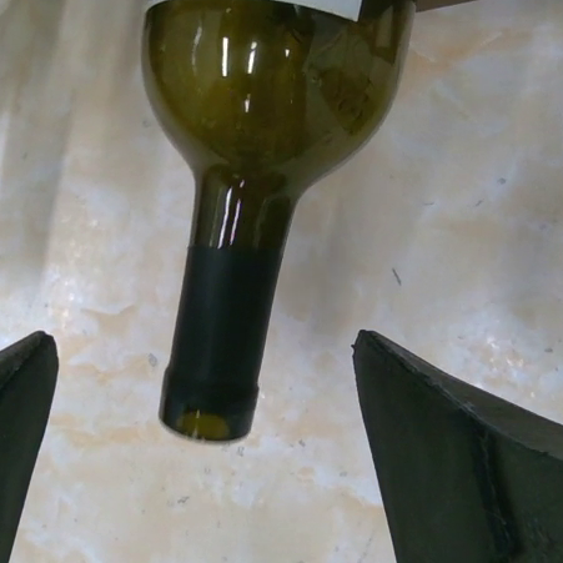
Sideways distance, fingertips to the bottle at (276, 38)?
Roughly 1.7 centimeters to the right.
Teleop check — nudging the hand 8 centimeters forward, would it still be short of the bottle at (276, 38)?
no
